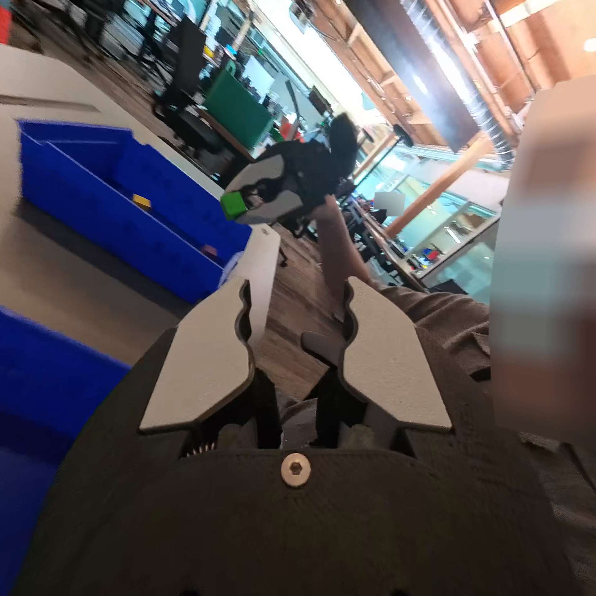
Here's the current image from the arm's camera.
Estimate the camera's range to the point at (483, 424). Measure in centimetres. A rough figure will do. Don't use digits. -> Six centimetres
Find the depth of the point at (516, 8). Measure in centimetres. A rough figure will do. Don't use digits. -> Two hundred thirty-four centimetres
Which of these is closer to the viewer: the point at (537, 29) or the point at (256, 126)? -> The point at (256, 126)
